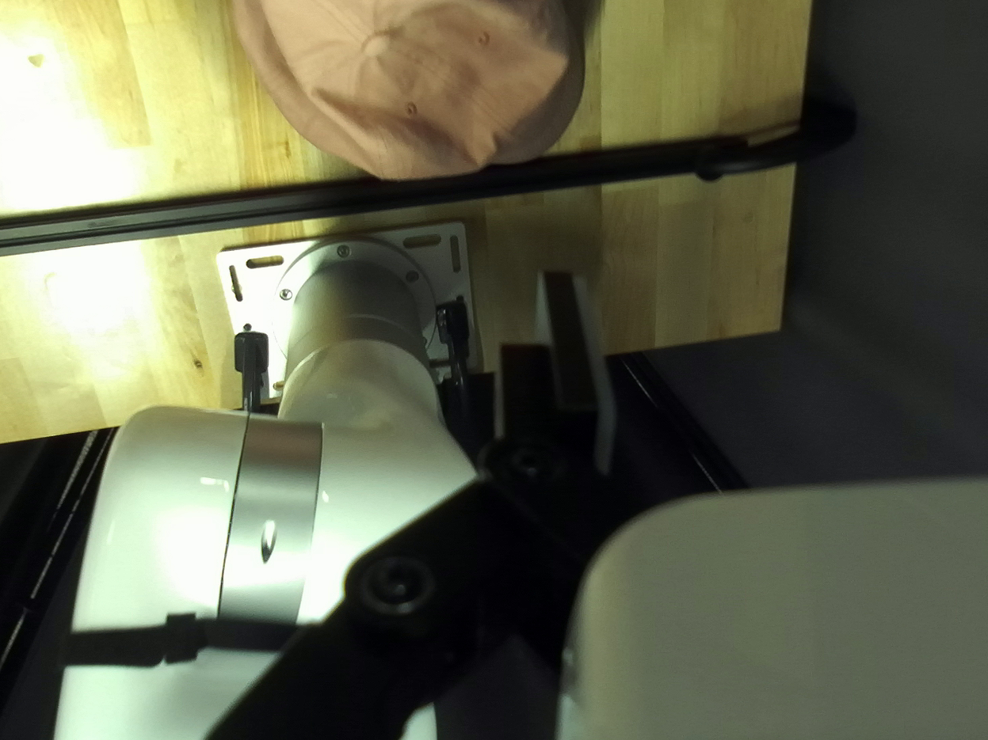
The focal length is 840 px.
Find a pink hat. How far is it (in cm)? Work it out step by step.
Position in the image: (402, 28)
Opposite edges: (242, 43), (574, 43)
Apparent size = 574 - 242 = 332 px
Real size ≈ 18.7 cm
Distance from the camera = focal length × real size / apparent size = 840 × 18.7 / 332 = 47.3 cm
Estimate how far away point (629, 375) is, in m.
1.148
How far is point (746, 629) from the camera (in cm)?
6.6
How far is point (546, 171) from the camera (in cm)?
62.5
